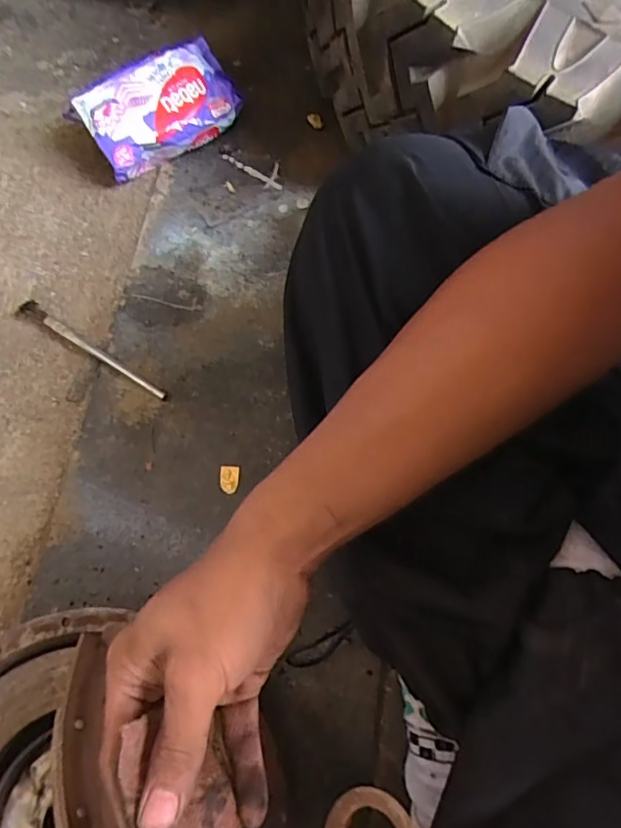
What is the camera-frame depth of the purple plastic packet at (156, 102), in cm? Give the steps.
Edges: (94, 142), (227, 76)
Actual span across the line of sight ≈ 15.1 cm
Apparent span = sqrt((227 - 94)^2 + (142 - 76)^2) = 148 px
Focal length ≈ 560 px
Depth = focal length * actual span / apparent span = 560 * 15.1 / 148 = 57.1 cm
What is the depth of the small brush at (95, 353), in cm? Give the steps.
Edges: (18, 307), (167, 395)
Actual span across the line of sight ≈ 16.2 cm
Apparent span = sqrt((167 - 18)^2 + (395 - 307)^2) = 173 px
Depth = focal length * actual span / apparent span = 560 * 16.2 / 173 = 52.4 cm
